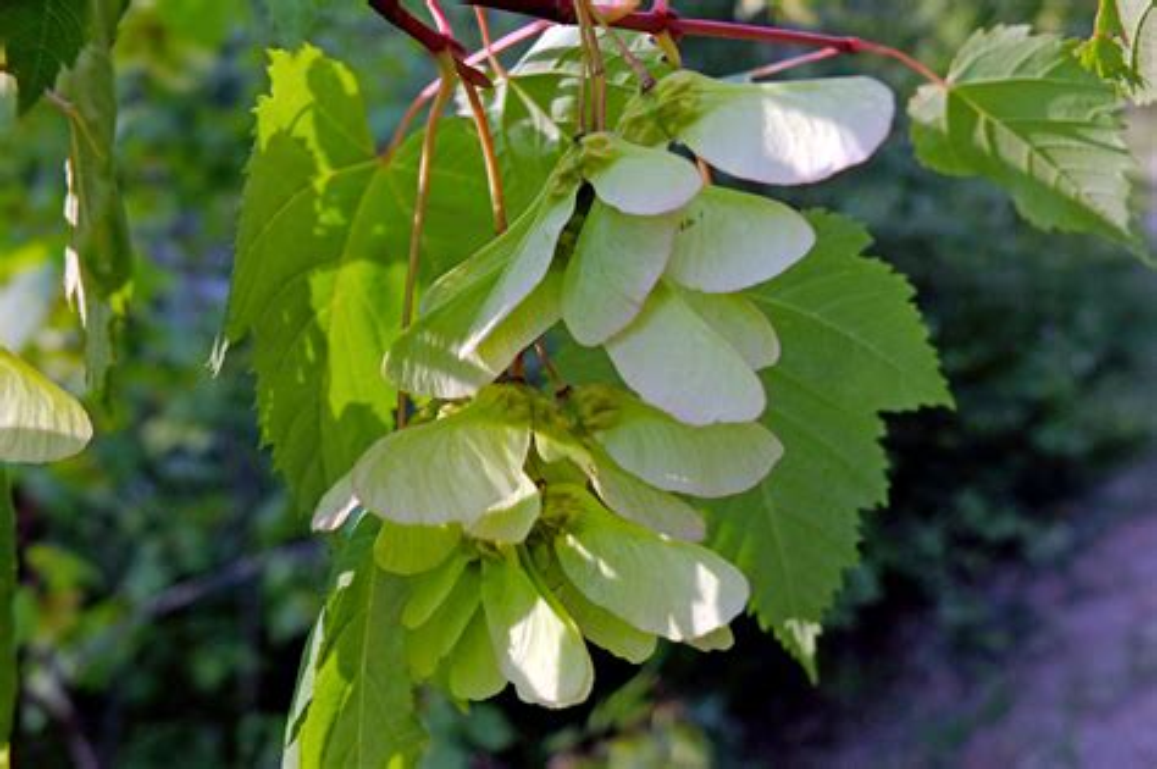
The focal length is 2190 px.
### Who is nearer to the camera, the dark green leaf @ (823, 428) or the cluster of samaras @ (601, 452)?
the cluster of samaras

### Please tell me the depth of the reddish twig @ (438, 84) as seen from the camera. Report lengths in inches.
11 inches

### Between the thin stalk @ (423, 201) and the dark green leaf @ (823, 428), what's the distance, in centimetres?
7 centimetres

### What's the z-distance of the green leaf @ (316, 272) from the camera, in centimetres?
30 centimetres

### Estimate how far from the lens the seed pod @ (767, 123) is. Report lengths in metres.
0.22 metres

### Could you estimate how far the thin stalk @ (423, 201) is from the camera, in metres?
0.27 metres

